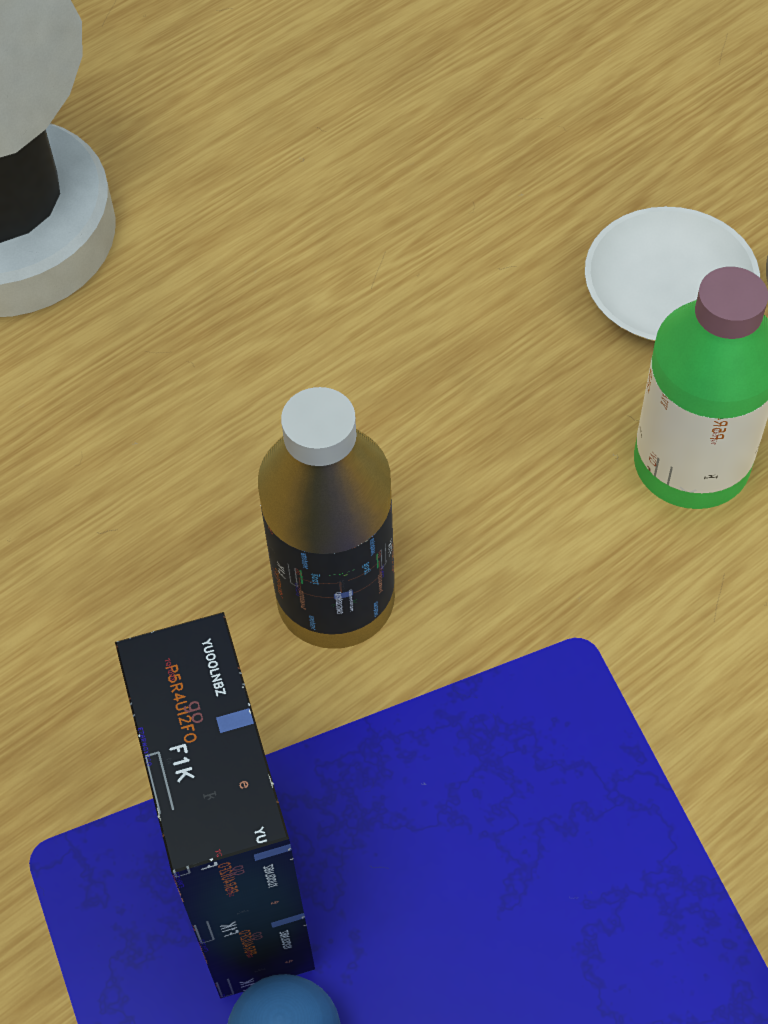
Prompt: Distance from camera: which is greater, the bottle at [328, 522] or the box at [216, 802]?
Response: the bottle

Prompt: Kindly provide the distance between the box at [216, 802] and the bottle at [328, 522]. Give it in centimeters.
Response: I get 15.5 centimetres.

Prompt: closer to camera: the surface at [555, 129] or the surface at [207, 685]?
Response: The surface at [207, 685] is closer to the camera.

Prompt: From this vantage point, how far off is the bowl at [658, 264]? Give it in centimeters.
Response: 90.7 centimetres from the camera.

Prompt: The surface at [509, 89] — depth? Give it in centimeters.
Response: Close to 98.2 centimetres.

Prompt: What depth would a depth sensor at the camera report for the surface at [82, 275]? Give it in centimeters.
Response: It's 90.2 centimetres away.

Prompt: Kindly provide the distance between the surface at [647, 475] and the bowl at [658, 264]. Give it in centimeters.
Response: ~13.9 centimetres

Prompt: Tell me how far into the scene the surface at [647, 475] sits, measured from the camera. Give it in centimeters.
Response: I'd say 83.1 centimetres.

